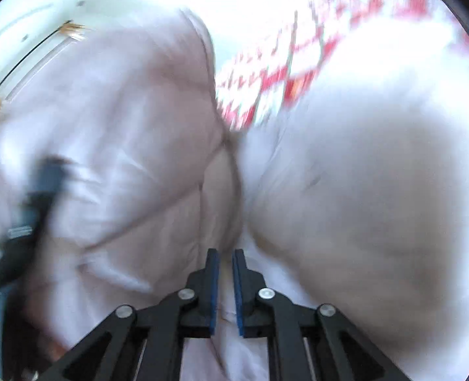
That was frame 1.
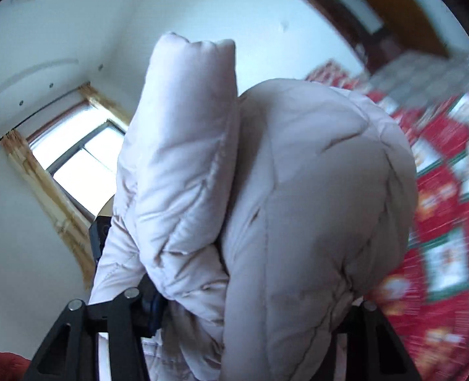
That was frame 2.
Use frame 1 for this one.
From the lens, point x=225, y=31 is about 152 cm away.
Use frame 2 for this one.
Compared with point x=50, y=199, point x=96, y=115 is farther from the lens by 87 cm.
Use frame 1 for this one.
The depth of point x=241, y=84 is 62 cm.
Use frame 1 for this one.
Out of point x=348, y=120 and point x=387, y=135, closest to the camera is point x=387, y=135.
